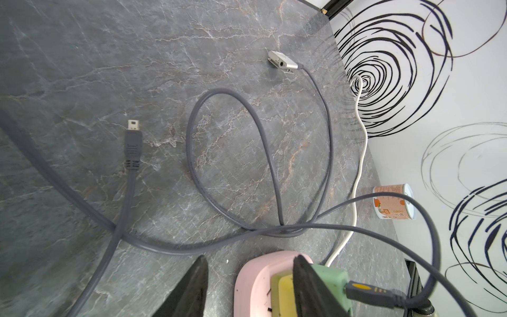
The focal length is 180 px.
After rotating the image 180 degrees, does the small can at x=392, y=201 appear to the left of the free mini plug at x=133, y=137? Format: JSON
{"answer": "yes"}

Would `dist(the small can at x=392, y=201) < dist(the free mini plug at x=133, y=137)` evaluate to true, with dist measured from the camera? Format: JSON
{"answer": "no"}

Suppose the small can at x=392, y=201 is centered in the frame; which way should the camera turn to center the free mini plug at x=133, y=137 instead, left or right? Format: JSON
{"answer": "left"}

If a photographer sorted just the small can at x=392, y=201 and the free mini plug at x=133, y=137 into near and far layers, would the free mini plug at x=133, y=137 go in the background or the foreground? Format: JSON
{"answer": "the foreground"}

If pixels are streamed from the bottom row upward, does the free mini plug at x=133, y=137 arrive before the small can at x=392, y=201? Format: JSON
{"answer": "no"}

